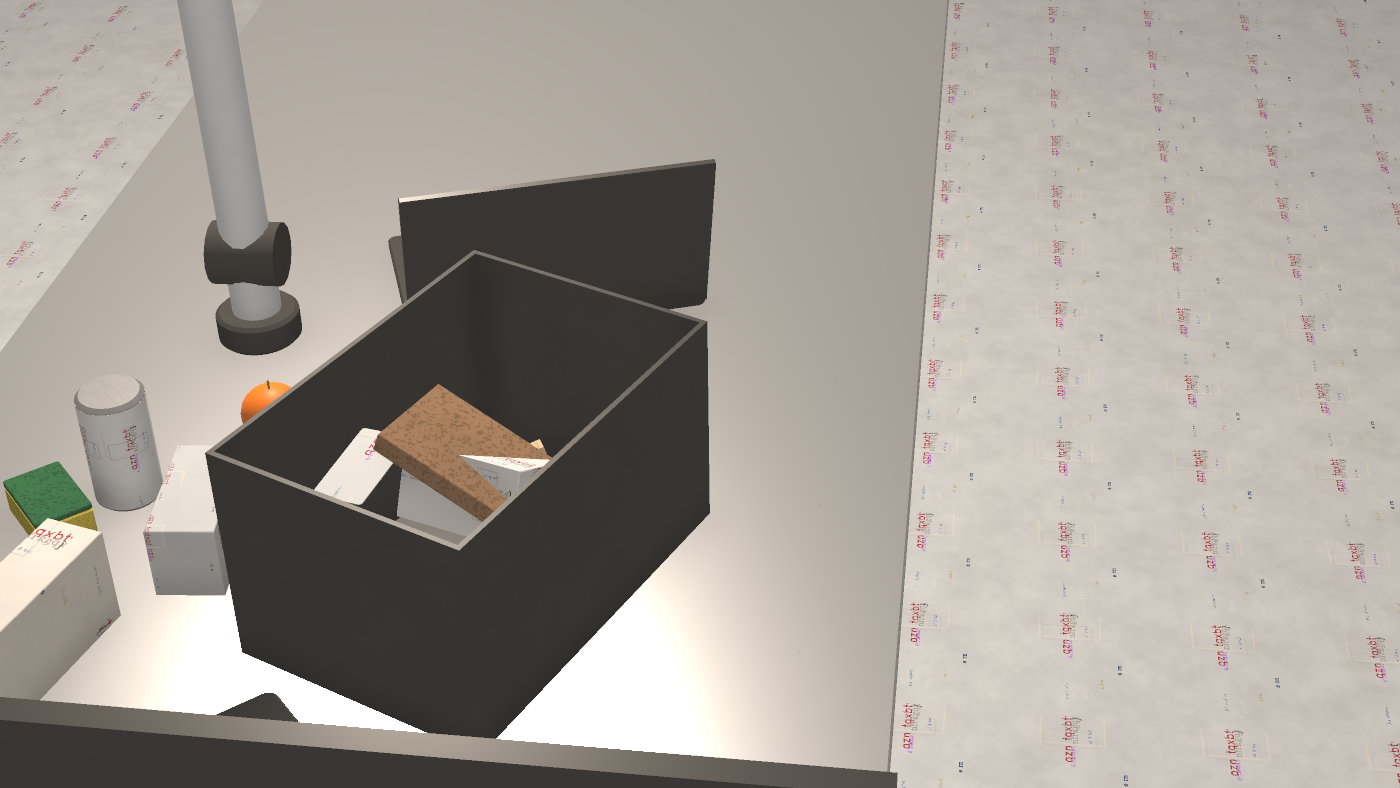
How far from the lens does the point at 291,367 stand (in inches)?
86.41

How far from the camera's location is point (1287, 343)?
3491 millimetres

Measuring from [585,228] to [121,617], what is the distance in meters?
0.629

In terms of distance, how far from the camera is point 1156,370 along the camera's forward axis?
342.9 cm

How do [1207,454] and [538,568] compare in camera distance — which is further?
[1207,454]

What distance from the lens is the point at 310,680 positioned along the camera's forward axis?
70.19 inches

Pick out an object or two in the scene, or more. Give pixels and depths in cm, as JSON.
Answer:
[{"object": "sponge", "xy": [48, 498], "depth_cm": 194.9}]

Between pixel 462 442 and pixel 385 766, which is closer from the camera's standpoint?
pixel 385 766

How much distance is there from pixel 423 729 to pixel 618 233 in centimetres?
65.2

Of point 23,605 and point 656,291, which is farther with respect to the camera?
point 656,291

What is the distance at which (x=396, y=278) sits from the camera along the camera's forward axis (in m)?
2.330

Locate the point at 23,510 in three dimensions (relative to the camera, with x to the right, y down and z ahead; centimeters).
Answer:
(-64.1, 11.0, 193.5)

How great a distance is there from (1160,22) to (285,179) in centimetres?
261.8

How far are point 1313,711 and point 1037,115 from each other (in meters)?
1.776

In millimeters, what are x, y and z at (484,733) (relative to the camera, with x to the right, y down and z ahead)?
(-180, 283, 1703)

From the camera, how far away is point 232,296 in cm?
220.1

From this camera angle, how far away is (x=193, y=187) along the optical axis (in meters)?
2.530

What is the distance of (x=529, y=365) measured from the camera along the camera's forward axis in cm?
199.5
